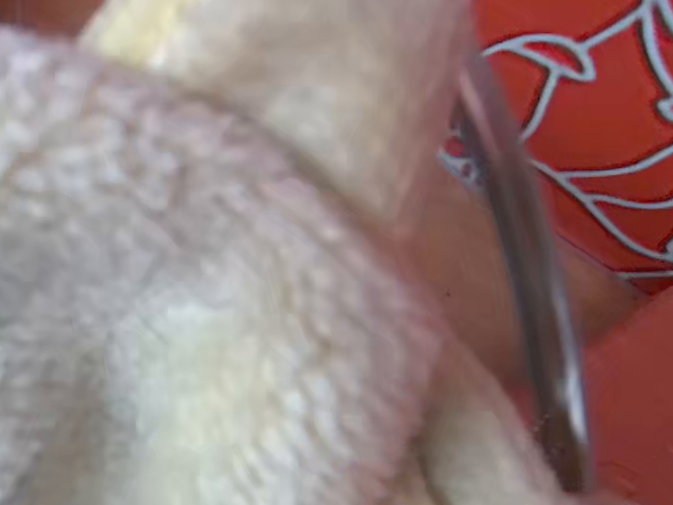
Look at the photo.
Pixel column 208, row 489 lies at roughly 6.0cm from the camera.
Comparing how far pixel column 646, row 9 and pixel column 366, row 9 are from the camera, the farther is pixel column 646, row 9.
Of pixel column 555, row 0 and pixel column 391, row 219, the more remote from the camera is pixel column 555, row 0.
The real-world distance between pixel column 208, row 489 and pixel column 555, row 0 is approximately 51.4cm.
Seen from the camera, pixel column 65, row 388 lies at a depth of 5.8cm.
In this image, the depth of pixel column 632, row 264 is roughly 61.1cm.
